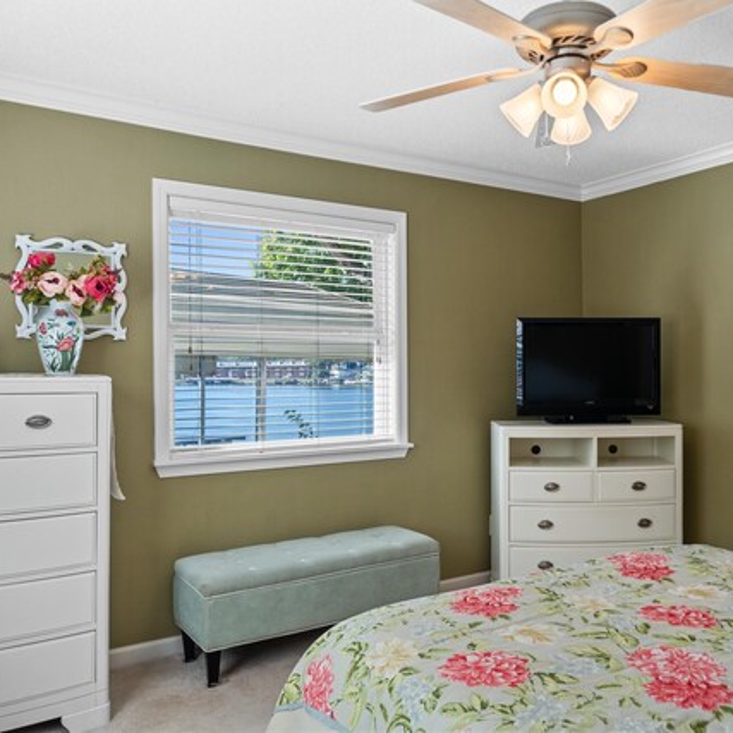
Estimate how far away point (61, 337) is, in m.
2.90
